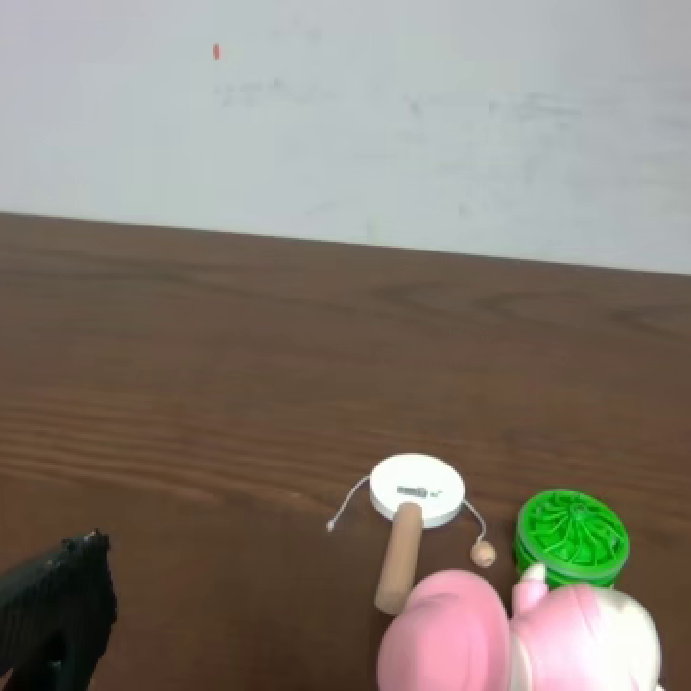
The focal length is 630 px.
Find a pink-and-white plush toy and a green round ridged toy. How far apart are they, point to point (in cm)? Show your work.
Pink-and-white plush toy: pixel (574, 643), depth ≈ 22.3 cm
Green round ridged toy: pixel (571, 528), depth ≈ 29.2 cm
Gap in the image plane ≈ 2.8 cm
Depth gap = 29.2 - 22.3 = 6.9 cm
Total distance = √(gap in the image plane² + depth gap²) = √(2.8² + 6.9²) = 7.4 cm
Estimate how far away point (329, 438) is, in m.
0.37
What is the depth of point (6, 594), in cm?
7.5
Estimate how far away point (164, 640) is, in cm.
25.7
